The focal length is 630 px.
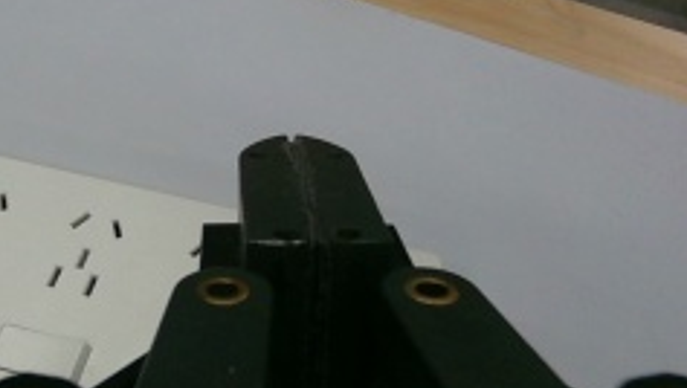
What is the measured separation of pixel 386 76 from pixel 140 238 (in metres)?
0.16

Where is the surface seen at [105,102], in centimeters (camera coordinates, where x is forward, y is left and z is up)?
(27.9, 11.1, 4.2)

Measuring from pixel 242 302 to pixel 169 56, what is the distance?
0.26 m

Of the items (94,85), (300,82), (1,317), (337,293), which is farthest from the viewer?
(300,82)

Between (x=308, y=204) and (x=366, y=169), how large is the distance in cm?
19.2

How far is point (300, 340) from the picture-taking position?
83mm

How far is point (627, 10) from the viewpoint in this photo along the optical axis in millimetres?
1499

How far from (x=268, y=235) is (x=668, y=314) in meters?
0.23

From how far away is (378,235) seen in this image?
83mm

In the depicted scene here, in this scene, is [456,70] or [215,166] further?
[456,70]

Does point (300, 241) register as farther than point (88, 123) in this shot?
No

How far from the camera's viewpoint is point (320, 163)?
0.356 feet

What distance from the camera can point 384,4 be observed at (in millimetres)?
392

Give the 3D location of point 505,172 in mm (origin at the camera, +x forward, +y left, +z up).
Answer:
(294, -70, 10)

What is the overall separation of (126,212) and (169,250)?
0.074 feet

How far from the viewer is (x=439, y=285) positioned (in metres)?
0.08

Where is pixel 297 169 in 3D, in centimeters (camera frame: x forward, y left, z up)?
(10.4, 0.8, 0.4)

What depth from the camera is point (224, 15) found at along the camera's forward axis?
1.083 ft

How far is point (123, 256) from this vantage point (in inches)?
8.18

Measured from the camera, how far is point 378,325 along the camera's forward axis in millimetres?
77

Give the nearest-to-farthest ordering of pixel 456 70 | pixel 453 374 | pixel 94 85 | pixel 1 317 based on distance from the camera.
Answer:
pixel 453 374
pixel 1 317
pixel 94 85
pixel 456 70

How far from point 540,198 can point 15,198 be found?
21.4cm

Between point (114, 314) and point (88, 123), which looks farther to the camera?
point (88, 123)
